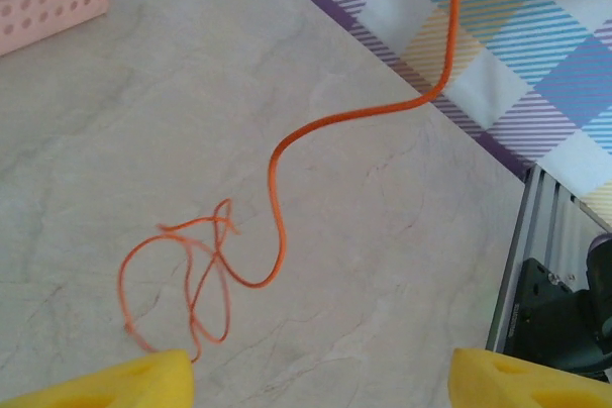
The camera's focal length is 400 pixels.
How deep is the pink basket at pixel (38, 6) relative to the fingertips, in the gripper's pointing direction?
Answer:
The forward offset of the pink basket from the gripper's fingertips along the tool axis is 0.253 meters.
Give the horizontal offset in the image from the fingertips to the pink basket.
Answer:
Laterally, the pink basket lies away from the gripper tips by 0.200 meters to the left.
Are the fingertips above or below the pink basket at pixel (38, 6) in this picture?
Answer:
In the picture, the fingertips are below the pink basket at pixel (38, 6).
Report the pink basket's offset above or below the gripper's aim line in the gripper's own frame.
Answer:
On the wrist cam picture, the pink basket is away from where the fingers aim, vertically, by 0.087 meters up.
